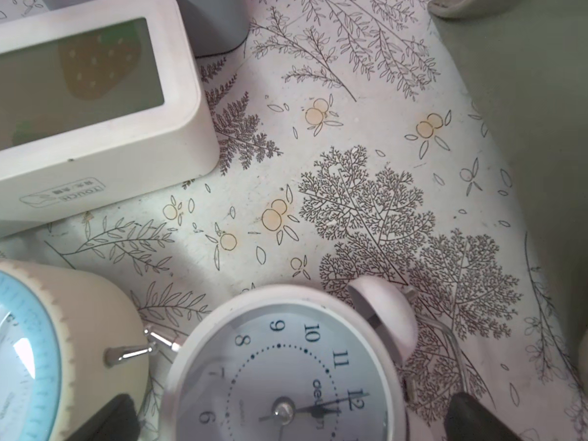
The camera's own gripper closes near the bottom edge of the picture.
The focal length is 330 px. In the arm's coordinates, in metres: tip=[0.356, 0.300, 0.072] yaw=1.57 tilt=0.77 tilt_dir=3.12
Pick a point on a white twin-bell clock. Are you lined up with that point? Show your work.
White twin-bell clock: at (281, 414)
Where the gripper would land, going straight down: (292, 410)
Offset right in the image ≈ -0.004 m
Offset up in the image ≈ -0.001 m
Image right, in the arm's axes = (cos(yaw), sin(yaw)) = (cos(1.57), sin(1.57)) = (0.001, 1.000)
Image up, in the arm's axes = (-sin(yaw), cos(yaw)) = (-1.000, 0.001)
Move = offset right × image right + offset up × image up = -0.004 × (0.001, 1.000) + (-0.001) × (-1.000, 0.001) = (0.001, -0.004) m
Goal = tip + move = (0.356, 0.300) + (0.001, -0.004) = (0.357, 0.296) m
Distance to move = √(0.001² + (-0.004)²) = 0.004 m
Lined up (within 0.02 m)? 0.004 < 0.02, so yes
